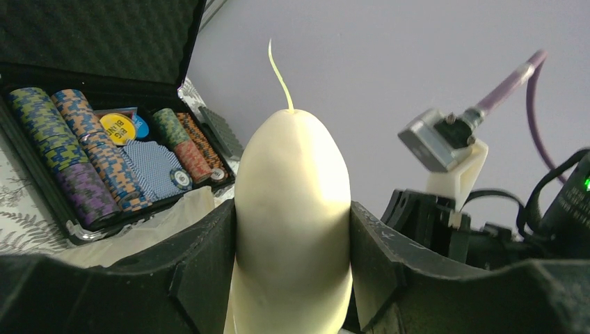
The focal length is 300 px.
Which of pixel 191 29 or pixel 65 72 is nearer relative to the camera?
pixel 65 72

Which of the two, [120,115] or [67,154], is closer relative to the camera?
[67,154]

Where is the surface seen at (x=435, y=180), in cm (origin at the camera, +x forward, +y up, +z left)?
(20.8, -0.7, -9.7)

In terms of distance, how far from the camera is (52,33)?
0.360 m

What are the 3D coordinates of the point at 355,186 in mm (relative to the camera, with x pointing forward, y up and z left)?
(654, -36, -128)

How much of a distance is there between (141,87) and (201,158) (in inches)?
6.12

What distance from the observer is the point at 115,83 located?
0.452 meters

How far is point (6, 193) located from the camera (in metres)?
0.302

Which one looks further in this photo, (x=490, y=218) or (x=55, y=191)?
(x=490, y=218)

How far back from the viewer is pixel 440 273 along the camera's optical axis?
0.062 meters

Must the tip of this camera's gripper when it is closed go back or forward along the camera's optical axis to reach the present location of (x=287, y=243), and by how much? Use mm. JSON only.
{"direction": "back", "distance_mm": 32}

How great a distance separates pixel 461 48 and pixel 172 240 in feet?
2.024

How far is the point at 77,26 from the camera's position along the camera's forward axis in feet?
1.248

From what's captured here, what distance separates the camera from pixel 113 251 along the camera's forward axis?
0.350 metres

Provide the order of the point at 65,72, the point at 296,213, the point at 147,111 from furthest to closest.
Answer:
the point at 147,111 → the point at 65,72 → the point at 296,213

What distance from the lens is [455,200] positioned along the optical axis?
0.193 meters

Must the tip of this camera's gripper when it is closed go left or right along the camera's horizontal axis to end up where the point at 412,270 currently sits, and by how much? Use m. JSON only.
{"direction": "right", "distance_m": 0.028}

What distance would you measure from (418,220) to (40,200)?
37.9 cm

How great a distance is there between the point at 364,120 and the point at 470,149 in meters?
0.442

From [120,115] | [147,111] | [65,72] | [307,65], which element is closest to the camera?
[65,72]

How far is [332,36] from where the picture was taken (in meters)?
0.620

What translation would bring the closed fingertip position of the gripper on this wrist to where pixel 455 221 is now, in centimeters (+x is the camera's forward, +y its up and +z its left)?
(3.4, -1.3, -10.0)

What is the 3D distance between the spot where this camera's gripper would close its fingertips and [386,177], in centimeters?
51.5

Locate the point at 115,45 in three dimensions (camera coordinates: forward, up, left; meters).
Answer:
(0.437, 0.184, 0.268)

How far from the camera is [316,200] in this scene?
0.383 feet

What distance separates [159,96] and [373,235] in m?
0.526

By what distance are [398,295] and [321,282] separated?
5.4 centimetres
